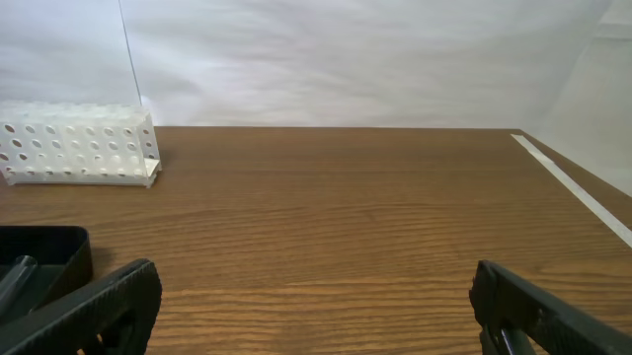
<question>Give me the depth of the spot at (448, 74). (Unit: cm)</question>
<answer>61.5</answer>
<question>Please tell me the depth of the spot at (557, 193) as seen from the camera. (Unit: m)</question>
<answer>0.486</answer>
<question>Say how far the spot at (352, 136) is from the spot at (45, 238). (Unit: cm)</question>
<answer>46.9</answer>
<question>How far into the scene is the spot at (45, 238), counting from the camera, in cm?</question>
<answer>30.2</answer>
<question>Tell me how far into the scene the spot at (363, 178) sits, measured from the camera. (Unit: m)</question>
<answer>0.483</answer>
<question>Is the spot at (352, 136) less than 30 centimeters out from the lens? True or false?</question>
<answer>False.</answer>
